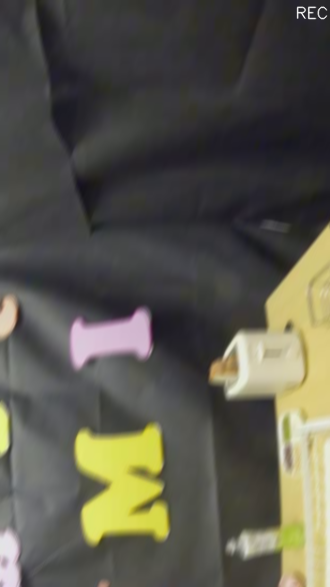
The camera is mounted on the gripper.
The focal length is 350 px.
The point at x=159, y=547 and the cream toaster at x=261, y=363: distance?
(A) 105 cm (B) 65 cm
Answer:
B
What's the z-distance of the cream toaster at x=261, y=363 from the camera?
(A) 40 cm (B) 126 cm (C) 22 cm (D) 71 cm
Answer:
D
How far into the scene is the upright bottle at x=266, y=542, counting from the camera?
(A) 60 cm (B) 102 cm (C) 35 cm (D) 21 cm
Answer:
A
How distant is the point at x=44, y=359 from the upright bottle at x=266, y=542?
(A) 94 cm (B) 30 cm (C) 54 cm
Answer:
A
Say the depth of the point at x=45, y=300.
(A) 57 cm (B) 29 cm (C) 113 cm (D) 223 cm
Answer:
C
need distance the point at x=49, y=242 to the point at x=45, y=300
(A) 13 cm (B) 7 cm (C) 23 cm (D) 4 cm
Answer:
C
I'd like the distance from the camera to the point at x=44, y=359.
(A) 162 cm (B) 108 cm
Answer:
B
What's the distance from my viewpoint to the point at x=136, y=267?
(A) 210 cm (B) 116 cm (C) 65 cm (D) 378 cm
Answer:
B
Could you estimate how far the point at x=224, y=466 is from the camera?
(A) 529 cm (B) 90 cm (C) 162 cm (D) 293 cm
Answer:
B
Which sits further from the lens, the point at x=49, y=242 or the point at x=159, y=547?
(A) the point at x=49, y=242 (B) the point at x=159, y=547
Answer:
A
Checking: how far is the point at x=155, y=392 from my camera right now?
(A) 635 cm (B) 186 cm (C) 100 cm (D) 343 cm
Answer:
C
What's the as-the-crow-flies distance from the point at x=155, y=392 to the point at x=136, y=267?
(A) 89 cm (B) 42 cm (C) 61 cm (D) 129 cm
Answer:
B
